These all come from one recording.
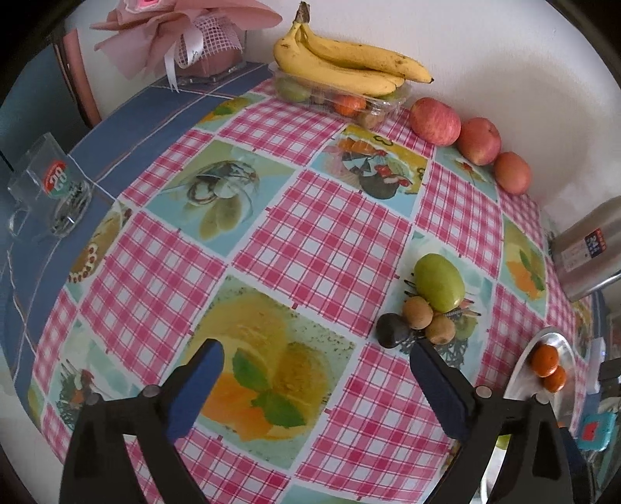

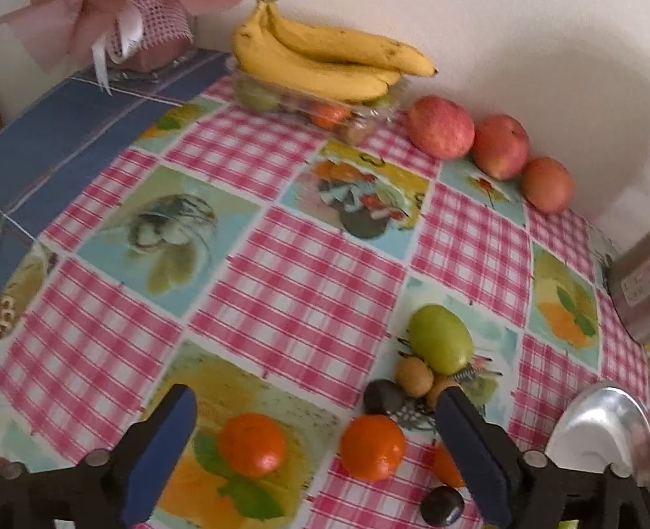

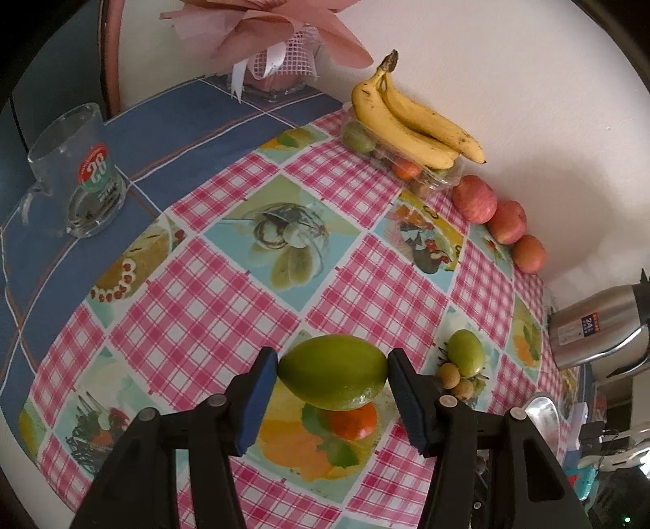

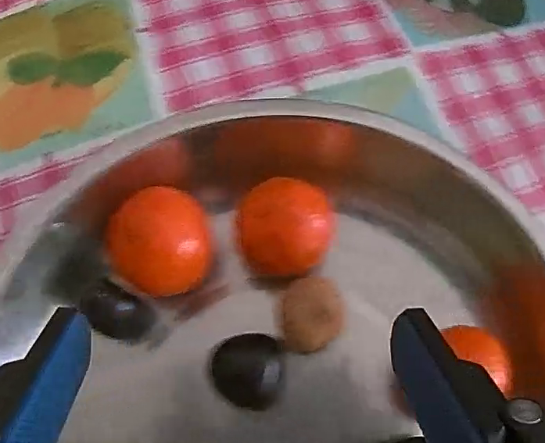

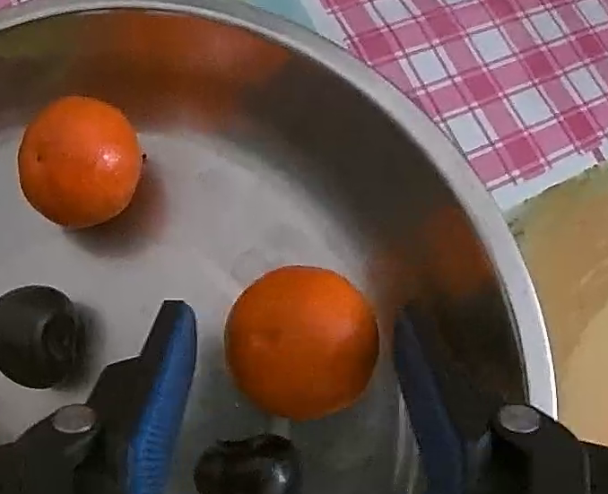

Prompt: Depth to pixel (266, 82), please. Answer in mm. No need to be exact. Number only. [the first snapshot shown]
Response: 297

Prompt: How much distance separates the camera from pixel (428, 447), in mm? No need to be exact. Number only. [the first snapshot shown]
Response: 147

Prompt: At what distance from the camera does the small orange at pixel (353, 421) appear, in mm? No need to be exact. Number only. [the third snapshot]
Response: 160

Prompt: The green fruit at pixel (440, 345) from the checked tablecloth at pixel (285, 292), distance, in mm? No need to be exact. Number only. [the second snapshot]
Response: 112

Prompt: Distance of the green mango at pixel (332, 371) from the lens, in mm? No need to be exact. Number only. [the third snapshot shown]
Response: 103

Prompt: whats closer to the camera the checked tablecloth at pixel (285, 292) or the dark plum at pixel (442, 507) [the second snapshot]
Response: dark plum

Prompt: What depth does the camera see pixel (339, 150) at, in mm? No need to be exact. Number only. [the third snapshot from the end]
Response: 313

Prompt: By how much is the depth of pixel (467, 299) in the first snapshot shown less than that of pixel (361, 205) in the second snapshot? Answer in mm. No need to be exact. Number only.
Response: 92

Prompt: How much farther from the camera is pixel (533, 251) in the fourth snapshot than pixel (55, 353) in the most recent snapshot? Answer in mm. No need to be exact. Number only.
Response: 29

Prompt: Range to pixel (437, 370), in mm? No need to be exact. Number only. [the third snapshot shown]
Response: 232

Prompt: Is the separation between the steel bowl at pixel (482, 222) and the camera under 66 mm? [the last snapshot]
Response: No

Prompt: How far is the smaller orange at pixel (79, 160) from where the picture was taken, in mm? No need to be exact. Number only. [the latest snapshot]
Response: 132

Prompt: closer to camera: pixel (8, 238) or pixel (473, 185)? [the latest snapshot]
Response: pixel (473, 185)

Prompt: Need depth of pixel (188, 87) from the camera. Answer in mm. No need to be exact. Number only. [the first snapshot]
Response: 283

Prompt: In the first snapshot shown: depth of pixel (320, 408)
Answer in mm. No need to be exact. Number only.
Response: 154

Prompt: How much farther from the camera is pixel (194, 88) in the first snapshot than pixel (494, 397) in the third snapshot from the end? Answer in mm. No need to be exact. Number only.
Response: 40

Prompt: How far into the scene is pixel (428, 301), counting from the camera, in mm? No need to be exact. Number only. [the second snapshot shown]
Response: 256

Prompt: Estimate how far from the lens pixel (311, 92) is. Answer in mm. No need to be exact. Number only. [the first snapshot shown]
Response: 252

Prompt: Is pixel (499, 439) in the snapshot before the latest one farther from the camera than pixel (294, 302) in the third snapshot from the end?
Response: No

